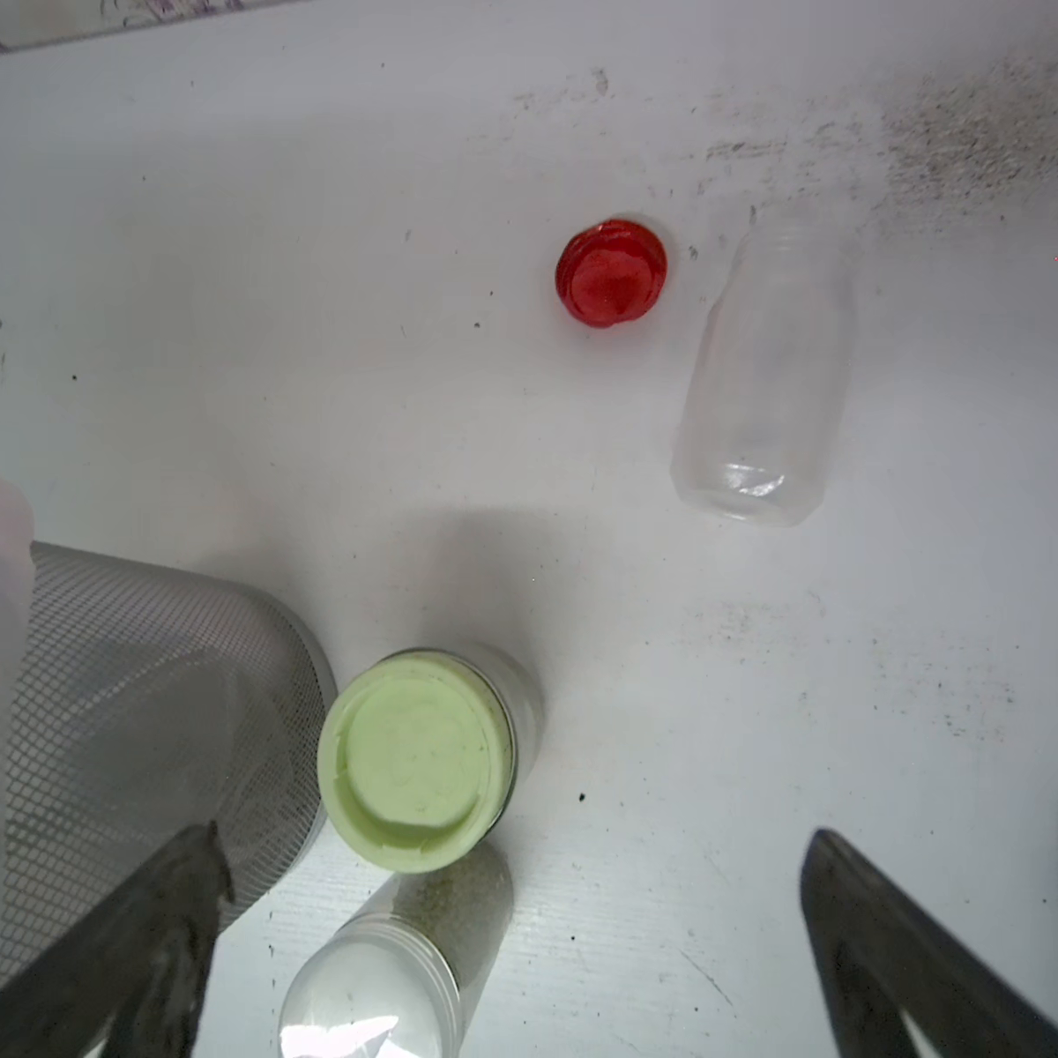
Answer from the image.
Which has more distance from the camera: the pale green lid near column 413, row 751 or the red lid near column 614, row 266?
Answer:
Depth comparison of the red lid near column 614, row 266 and the pale green lid near column 413, row 751: the farther is the red lid.
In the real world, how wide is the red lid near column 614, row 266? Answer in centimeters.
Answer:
The physical width of the red lid near column 614, row 266 comes out to 6.7 centimeters.
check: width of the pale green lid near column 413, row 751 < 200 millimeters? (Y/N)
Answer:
Y
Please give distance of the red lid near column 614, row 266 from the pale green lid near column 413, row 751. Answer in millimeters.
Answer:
Straight-line distance, the red lid near column 614, row 266 to the pale green lid near column 413, row 751: 286 millimeters.
